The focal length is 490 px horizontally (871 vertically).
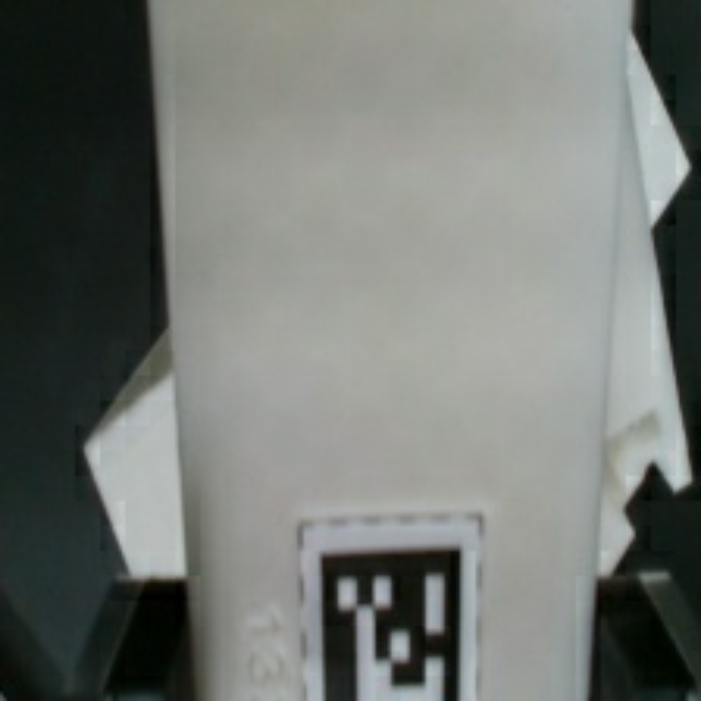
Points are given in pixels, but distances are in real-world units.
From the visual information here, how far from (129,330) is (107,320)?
11 mm

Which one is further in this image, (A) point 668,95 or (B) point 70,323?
(B) point 70,323

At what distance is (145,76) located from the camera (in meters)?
0.227

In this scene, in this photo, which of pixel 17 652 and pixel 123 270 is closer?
pixel 123 270

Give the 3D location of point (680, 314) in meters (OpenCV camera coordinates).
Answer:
(0.153, -0.008, 0.233)

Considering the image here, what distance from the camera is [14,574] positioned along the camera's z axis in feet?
0.911

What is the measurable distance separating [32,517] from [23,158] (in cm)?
11.0

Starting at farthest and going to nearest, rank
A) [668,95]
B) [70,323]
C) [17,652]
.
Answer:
[17,652], [70,323], [668,95]

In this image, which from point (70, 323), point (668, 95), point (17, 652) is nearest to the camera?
point (668, 95)

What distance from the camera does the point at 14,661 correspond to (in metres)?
0.288

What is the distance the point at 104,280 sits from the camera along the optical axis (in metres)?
0.245

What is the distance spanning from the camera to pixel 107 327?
250 mm

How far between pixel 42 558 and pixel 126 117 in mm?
150

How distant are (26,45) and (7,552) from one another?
0.513 feet

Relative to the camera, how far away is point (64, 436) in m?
0.261

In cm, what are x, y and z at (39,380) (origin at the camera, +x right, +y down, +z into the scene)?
(-16.4, 1.0, 25.6)

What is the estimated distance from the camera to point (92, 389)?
10.07 inches

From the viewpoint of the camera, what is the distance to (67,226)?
24.2 cm

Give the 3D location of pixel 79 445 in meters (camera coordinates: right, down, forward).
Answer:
(-0.145, 0.030, 0.262)

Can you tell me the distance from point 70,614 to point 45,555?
0.024m

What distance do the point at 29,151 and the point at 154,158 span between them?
2.40 inches

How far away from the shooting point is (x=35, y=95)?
231 millimetres

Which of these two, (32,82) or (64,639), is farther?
(64,639)
